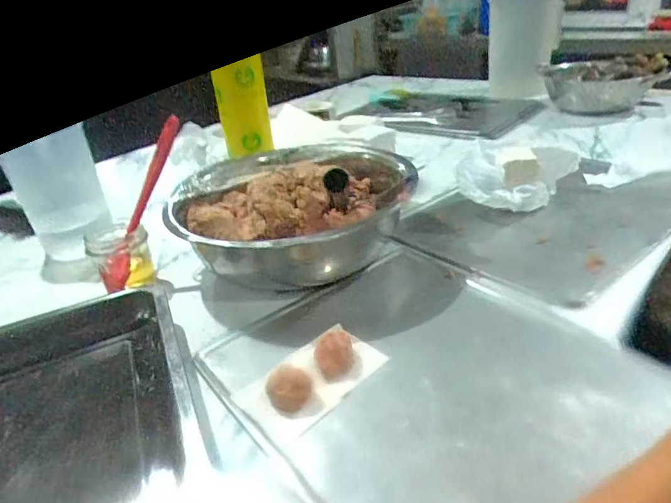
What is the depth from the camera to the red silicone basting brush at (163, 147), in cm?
62.9
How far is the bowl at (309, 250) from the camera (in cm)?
71.8
